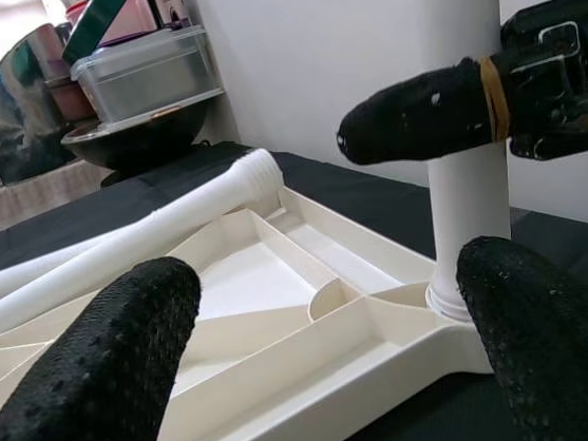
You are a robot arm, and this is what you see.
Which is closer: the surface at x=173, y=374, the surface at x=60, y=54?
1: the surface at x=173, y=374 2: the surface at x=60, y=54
1
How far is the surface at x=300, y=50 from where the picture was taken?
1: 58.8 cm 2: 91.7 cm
1
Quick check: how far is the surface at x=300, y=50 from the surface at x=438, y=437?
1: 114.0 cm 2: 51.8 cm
2
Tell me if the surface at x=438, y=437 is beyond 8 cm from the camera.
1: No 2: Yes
2
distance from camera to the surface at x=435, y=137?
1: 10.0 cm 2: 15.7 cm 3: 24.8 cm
2
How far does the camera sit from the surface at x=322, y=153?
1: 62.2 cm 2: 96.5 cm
1
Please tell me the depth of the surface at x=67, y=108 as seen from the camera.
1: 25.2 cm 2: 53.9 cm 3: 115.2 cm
3
